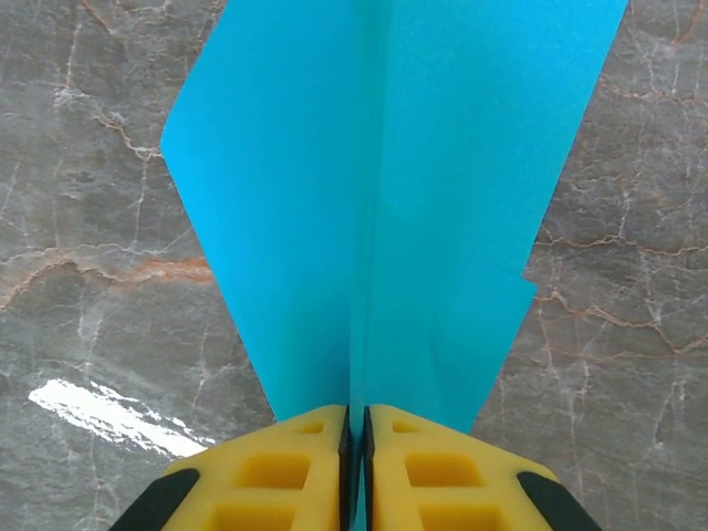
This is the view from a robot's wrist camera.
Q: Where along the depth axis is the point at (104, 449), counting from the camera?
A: Around 101 mm.
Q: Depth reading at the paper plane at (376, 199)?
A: Estimated at 104 mm.
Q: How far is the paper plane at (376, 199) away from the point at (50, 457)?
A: Around 98 mm.
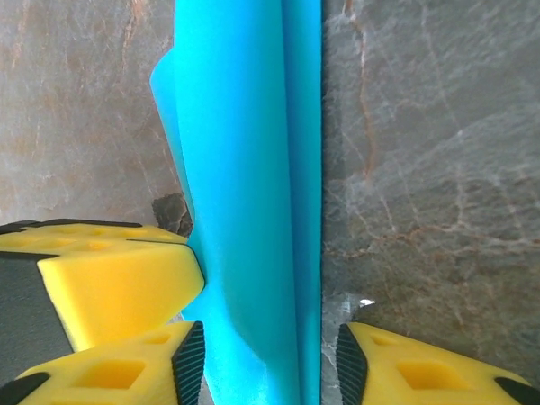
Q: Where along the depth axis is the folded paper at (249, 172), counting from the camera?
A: Around 82 mm.
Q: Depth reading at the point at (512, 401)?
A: Estimated at 56 mm.
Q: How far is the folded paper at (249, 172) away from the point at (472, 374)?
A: Around 60 mm.
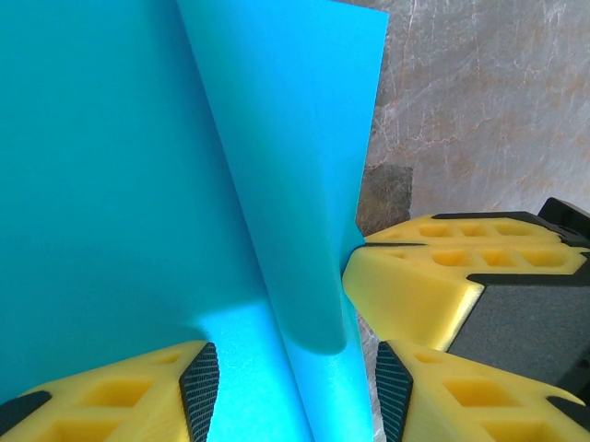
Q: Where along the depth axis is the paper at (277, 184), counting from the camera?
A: Around 75 mm.
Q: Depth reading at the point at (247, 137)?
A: Estimated at 69 mm.
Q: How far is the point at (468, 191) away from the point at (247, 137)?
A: Around 140 mm.
